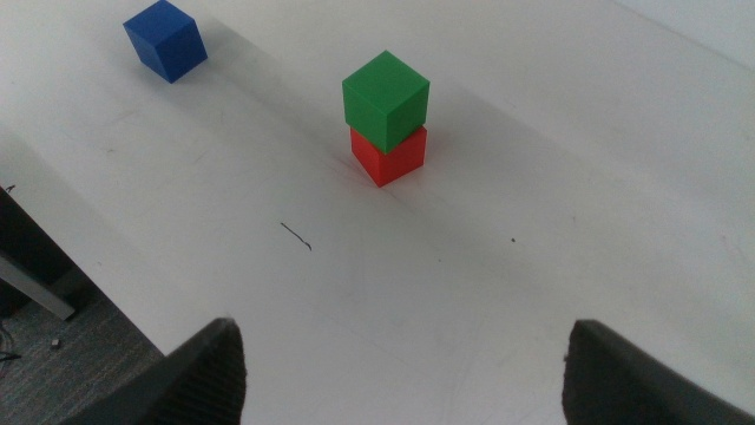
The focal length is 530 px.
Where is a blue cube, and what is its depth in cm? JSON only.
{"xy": [161, 30], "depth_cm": 51.1}
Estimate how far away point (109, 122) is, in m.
0.520
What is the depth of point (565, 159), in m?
0.500
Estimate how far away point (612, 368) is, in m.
0.097
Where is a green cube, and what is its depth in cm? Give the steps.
Location: (386, 90)
Edge pixels: (353, 127), (418, 74)
Span in pixels = sqrt((418 - 353)**2 + (127 - 74)**2) = 84 px
Physical span ~ 6.9 cm
Distance = focal length * physical span / span in pixels = 530 * 6.9 / 84 = 43.5 cm
